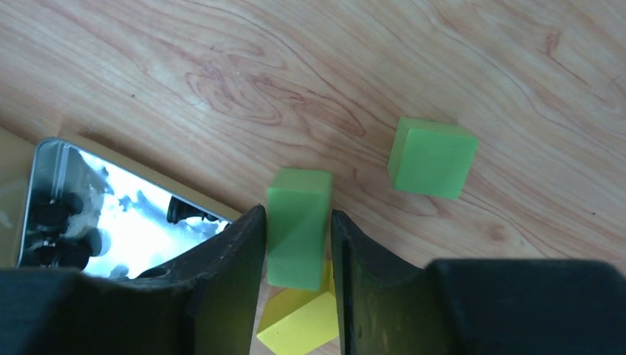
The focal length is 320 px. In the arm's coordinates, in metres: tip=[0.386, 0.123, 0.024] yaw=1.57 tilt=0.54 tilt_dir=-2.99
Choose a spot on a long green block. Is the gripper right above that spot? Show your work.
Long green block: pixel (300, 188)
Spot straight below the gripper: (297, 214)
Error right in the picture ~ 0.004 m
Error up in the picture ~ 0.018 m
Picture right, in the arm's axes = (cos(yaw), sin(yaw)) = (cos(1.57), sin(1.57)) = (0.001, 1.000)
Picture up, in the arm's axes = (-sin(yaw), cos(yaw)) = (-1.000, 0.001)
Move = error right * picture right + error up * picture up = 0.004 * (0.001, 1.000) + 0.018 * (-1.000, 0.001) = (-0.018, 0.004) m
New position = tip + move = (0.386, 0.123) + (-0.018, 0.004) = (0.368, 0.127) m
Distance to move = sqrt((-0.018)**2 + 0.004**2) = 0.018 m
Lined up (within 0.02 m)? 0.018 < 0.02, so yes
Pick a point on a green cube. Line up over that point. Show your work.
Green cube: pixel (435, 146)
Spot straight below the gripper: (297, 214)
Error right in the picture ~ 0.054 m
Error up in the picture ~ 0.038 m
Picture right, in the arm's axes = (cos(yaw), sin(yaw)) = (cos(1.57), sin(1.57)) = (0.001, 1.000)
Picture up, in the arm's axes = (-sin(yaw), cos(yaw)) = (-1.000, 0.001)
Move = error right * picture right + error up * picture up = 0.054 * (0.001, 1.000) + 0.038 * (-1.000, 0.001) = (-0.038, 0.054) m
New position = tip + move = (0.386, 0.123) + (-0.038, 0.054) = (0.348, 0.177) m
Distance to move = sqrt((-0.038)**2 + 0.054**2) = 0.066 m
Lined up to begin with (within 0.02 m)? 0.066 >= 0.02, so no
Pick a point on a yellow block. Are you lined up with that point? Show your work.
Yellow block: pixel (298, 325)
Spot straight below the gripper: (297, 214)
Error right in the picture ~ 0.001 m
Error up in the picture ~ -0.052 m
Picture right, in the arm's axes = (cos(yaw), sin(yaw)) = (cos(1.57), sin(1.57)) = (0.001, 1.000)
Picture up, in the arm's axes = (-sin(yaw), cos(yaw)) = (-1.000, 0.001)
Move = error right * picture right + error up * picture up = 0.001 * (0.001, 1.000) + (-0.052) * (-1.000, 0.001) = (0.052, 0.001) m
New position = tip + move = (0.386, 0.123) + (0.052, 0.001) = (0.438, 0.124) m
Distance to move = sqrt(0.052**2 + 0.001**2) = 0.052 m
Lined up (within 0.02 m)? 0.052 >= 0.02, so no
